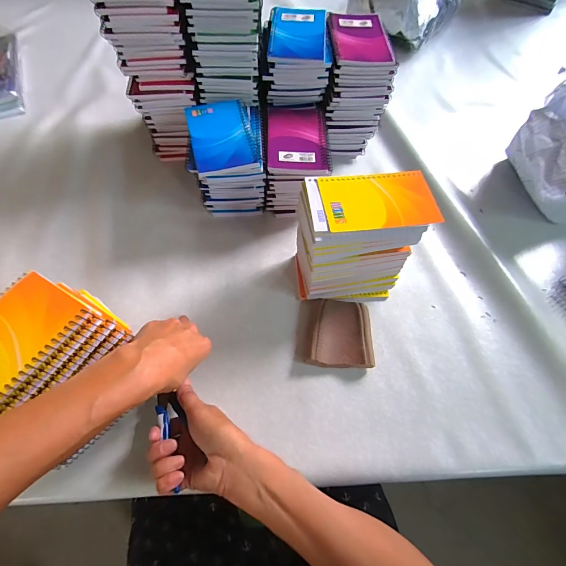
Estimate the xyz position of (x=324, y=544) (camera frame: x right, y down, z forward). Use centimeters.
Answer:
(3.7, 22.9, 27.7)

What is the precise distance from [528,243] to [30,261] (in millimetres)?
846

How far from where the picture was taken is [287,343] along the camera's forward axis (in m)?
0.424

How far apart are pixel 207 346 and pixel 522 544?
131.1 cm

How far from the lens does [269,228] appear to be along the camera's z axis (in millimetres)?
510

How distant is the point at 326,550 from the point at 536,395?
0.326 metres

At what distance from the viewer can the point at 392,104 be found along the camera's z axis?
786 mm

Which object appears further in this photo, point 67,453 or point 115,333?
point 115,333

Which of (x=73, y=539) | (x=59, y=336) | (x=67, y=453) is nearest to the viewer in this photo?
(x=67, y=453)

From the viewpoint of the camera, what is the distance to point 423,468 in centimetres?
35.8

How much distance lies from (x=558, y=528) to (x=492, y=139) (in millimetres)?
1213

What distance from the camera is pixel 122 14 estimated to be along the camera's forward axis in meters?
0.386

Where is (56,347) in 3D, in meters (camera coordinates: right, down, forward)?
(-0.193, 0.056, 0.270)

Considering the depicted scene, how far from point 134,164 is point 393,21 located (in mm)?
685

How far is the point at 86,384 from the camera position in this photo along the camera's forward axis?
0.762 feet

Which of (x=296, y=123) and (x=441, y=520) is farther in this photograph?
(x=441, y=520)

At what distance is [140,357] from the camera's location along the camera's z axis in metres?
0.263

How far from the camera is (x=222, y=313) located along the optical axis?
44.1 cm

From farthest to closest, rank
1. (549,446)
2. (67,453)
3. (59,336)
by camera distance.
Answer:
(549,446), (59,336), (67,453)

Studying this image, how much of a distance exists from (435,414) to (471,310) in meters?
0.168

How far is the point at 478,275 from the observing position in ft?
1.590

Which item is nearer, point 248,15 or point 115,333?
point 115,333

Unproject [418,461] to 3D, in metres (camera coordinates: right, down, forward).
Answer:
(0.155, 0.204, 0.361)
